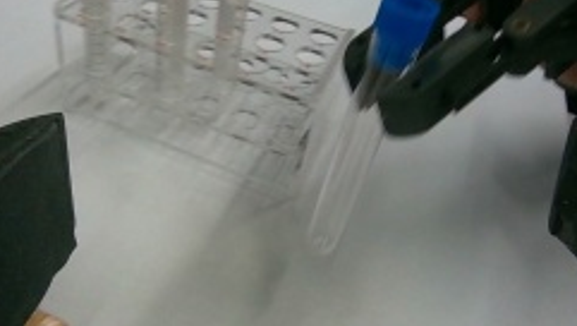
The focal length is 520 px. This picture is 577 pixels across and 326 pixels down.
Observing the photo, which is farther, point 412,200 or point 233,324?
point 412,200

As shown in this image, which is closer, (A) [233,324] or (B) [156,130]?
(A) [233,324]

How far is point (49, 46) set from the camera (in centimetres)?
36.3

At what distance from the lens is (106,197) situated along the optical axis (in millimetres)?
276

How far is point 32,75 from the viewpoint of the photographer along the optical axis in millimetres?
336

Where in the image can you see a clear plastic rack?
(271, 101)

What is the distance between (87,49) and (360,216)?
18.2cm

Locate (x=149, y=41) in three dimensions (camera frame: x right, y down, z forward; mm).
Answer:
(-74, -64, 269)

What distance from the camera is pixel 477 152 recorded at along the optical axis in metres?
0.359

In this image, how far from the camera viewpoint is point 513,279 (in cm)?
28.6

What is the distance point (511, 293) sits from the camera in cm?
27.9

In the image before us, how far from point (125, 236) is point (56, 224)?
0.186 meters

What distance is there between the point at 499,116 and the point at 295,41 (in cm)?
18.9

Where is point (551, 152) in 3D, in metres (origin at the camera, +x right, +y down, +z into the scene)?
(0.184, -0.008, 0.374)

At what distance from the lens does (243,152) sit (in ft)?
0.982

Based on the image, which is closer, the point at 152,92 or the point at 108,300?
the point at 108,300

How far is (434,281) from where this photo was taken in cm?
27.6
